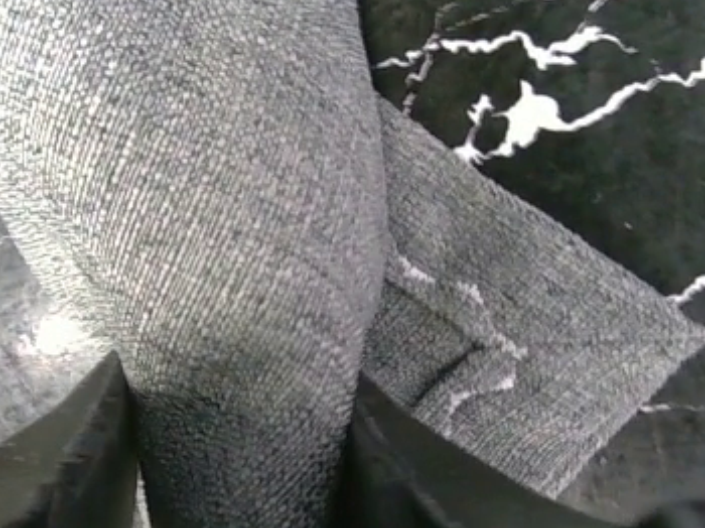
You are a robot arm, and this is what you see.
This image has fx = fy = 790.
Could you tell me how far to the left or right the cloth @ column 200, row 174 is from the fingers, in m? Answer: 0.004 meters left
